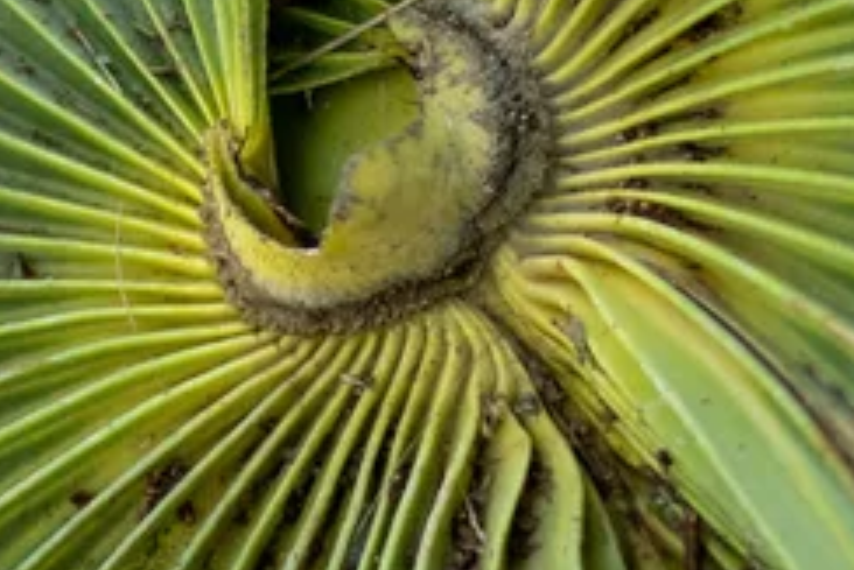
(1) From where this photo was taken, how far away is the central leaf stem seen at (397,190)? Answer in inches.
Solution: Depth: 10.6 in.
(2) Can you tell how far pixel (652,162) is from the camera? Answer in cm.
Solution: It's 26.1 cm away.
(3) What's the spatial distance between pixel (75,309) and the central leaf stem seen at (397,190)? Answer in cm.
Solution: I get 4.7 cm.
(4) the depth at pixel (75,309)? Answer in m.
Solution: 0.277 m or so.
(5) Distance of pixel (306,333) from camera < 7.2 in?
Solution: No
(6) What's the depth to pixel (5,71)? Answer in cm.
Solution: 27.7 cm from the camera.
